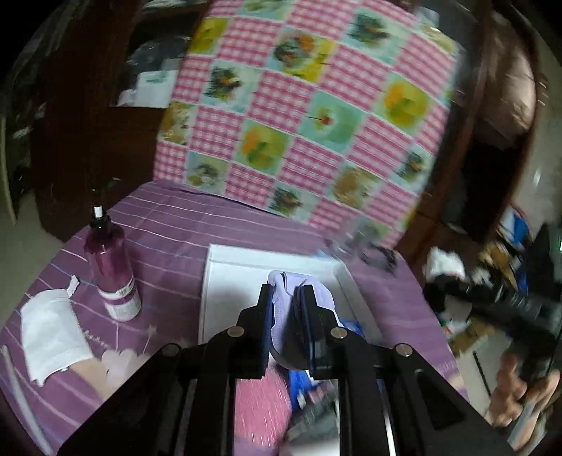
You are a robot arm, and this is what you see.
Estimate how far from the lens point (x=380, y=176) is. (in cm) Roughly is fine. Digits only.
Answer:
48
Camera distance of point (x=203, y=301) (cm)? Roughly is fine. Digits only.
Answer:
26
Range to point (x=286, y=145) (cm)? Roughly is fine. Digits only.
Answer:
47
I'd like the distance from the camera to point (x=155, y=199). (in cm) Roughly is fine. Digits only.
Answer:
49
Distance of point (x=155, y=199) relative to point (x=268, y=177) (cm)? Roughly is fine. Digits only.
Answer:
31
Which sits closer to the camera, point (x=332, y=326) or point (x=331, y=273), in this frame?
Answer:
point (x=332, y=326)
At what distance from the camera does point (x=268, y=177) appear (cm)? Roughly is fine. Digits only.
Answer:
53
